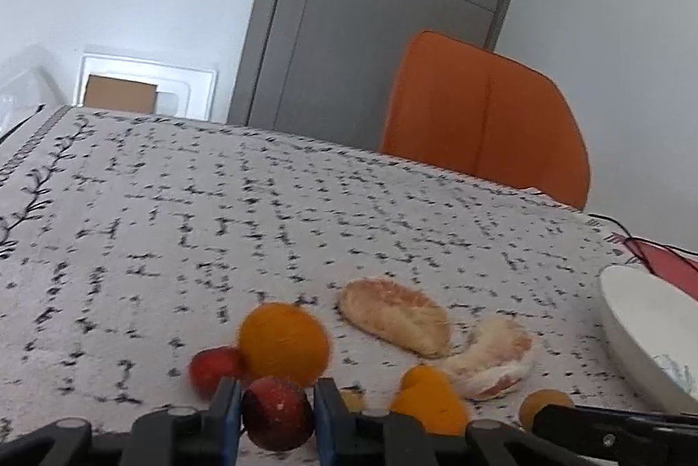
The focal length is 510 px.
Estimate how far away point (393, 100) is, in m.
0.72
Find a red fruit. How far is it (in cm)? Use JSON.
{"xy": [279, 419], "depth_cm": 13.0}
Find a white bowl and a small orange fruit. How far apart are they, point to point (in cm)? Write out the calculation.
White bowl: at (677, 354), depth ≈ 33.8 cm
Small orange fruit: at (283, 342), depth ≈ 21.0 cm
Difference in the image plane ≈ 34.6 cm
Depth difference = 33.8 - 21.0 = 12.8 cm
Distance = sqrt(difference in the image plane^2 + depth difference^2) = sqrt(34.6^2 + 12.8^2) = 36.9 cm
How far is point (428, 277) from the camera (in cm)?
34.1
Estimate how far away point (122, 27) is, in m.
1.48
